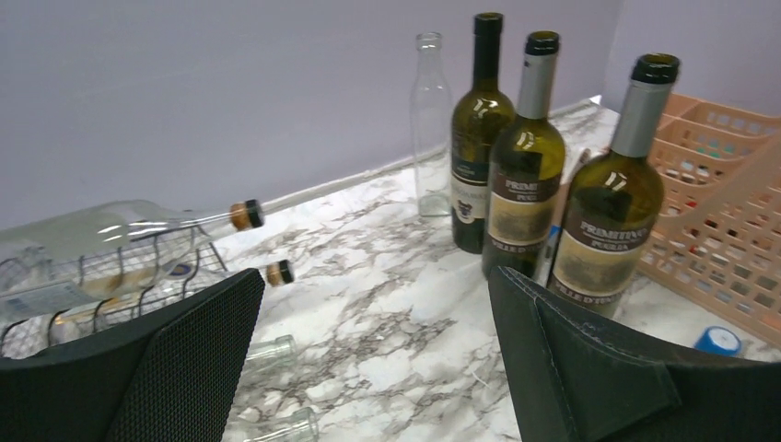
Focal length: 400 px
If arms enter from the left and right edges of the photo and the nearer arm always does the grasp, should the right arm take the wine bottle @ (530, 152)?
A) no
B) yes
B
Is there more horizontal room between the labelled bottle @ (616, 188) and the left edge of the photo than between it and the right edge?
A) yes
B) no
A
